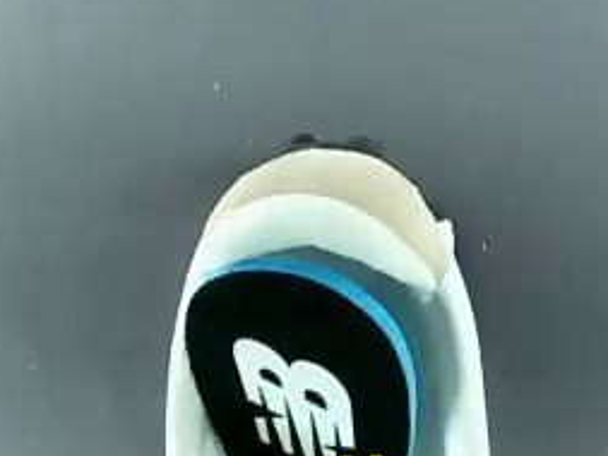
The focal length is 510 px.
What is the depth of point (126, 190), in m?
0.214
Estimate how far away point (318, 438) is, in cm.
12.3
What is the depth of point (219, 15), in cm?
21.8
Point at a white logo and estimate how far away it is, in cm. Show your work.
Location: (306, 404)
Endpoints: (243, 383), (353, 432)
Size in pixels = sqrt((353 - 243)^2 + (432 - 383)^2) = 120 px
Physical size ≈ 3.0 cm
Distance from the camera = focal length * physical size / size in pixels = 510 * 3.0 / 120 = 12.8 cm
